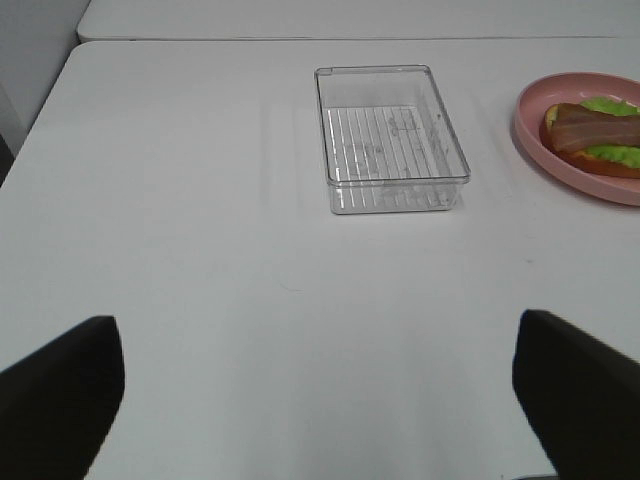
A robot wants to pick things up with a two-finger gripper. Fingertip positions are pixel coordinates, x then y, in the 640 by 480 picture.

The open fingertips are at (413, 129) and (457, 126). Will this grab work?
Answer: Yes

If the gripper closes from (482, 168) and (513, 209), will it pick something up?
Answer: No

